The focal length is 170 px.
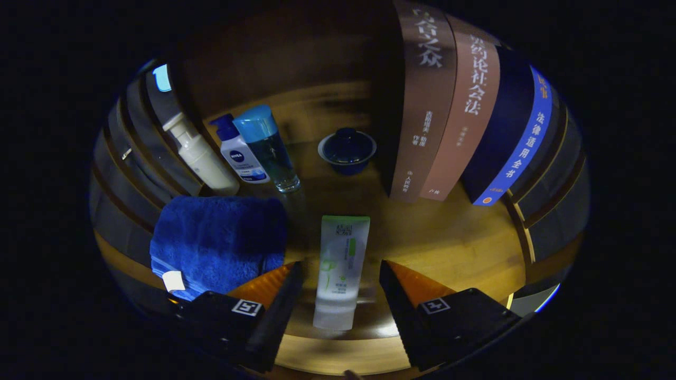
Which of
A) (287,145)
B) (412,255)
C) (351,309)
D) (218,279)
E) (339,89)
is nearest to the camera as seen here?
(218,279)

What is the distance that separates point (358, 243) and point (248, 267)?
0.370 ft

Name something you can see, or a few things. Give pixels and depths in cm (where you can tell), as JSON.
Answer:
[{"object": "clear bottle", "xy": [269, 145]}, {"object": "dark lidded bowl", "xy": [347, 150], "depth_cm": 19.6}, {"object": "blue-capped lotion bottle", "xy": [240, 153], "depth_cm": 19.1}, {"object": "white pump bottle", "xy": [200, 155], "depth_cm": 16.7}, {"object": "folded blue towel", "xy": [216, 240], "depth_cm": 12.9}, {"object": "white-and-green tube", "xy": [340, 269], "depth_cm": 16.0}]

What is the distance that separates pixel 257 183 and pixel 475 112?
297mm

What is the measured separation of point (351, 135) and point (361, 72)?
0.12 m

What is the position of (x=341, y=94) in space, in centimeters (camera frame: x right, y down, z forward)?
(-0.1, -17.9, 21.8)

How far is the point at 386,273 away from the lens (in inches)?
5.00

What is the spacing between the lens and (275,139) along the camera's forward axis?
16.2cm

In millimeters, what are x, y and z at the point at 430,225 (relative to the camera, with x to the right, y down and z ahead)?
(105, 39, 183)

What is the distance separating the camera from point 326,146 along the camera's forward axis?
0.21m

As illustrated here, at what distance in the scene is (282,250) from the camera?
0.18m

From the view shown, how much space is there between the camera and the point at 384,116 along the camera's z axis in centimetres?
25.1

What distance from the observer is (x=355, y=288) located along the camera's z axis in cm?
14.7

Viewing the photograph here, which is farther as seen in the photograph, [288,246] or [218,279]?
[288,246]

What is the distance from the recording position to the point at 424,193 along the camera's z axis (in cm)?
19.8

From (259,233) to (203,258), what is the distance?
73mm

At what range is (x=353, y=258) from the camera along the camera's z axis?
16.6cm

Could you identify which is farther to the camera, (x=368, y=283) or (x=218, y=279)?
(x=368, y=283)
